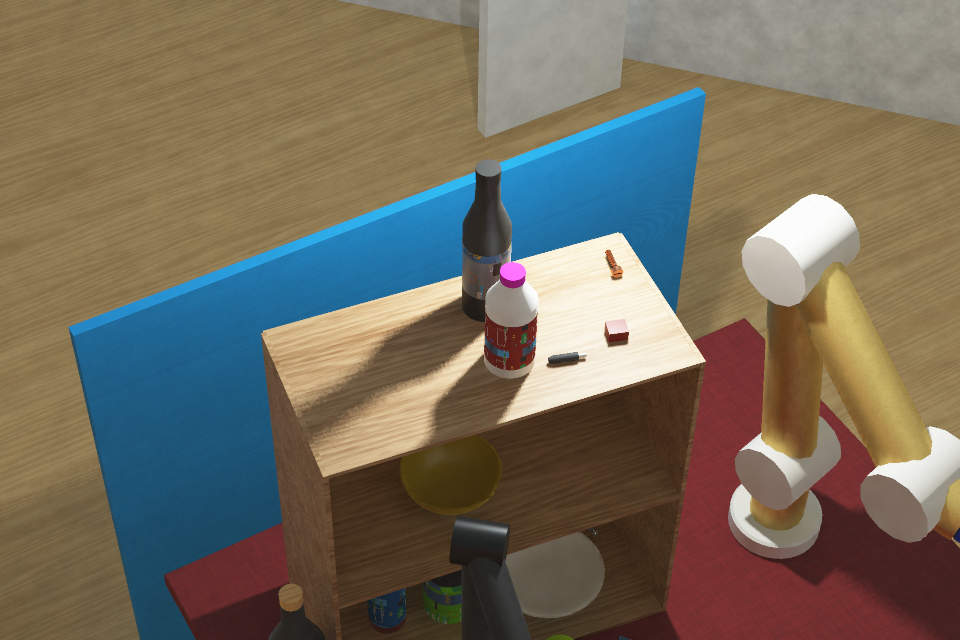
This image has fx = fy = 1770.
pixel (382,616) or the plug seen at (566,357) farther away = pixel (382,616)
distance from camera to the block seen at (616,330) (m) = 2.18
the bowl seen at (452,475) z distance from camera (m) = 2.37
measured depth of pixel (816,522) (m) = 2.63
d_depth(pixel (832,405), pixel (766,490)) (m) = 1.25
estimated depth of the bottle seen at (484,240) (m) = 2.10
